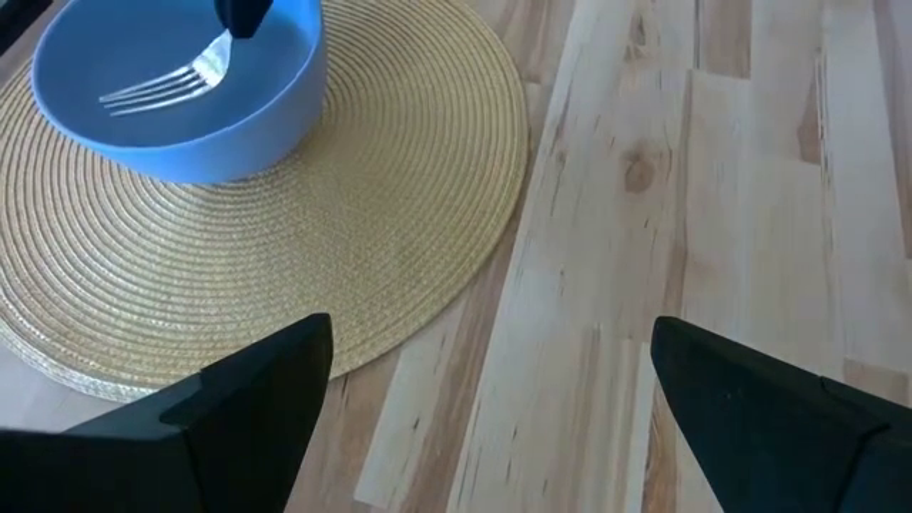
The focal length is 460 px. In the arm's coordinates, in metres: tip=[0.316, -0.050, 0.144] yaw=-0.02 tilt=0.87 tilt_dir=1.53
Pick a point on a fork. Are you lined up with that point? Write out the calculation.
Fork: at (163, 87)
Going straight down, the gripper lands at: (473, 439)
Offset right in the picture ≈ -0.196 m
Offset up in the picture ≈ 0.202 m
Picture right, in the arm's axes = (cos(yaw), sin(yaw)) = (cos(-0.02), sin(-0.02)) = (1.000, -0.020)
Picture up, in the arm's axes = (-sin(yaw), cos(yaw)) = (0.020, 1.000)
Move = offset right · picture right + offset up · picture up = -0.196 · (1.000, -0.020) + 0.202 · (0.020, 1.000) = (-0.192, 0.206) m
New position = tip + move = (0.316, -0.050) + (-0.192, 0.206) = (0.124, 0.156) m
Length of the move = √((-0.192)² + 0.206²) = 0.282 m
Lined up (within 0.02 m)? 0.282 ≥ 0.02, so no
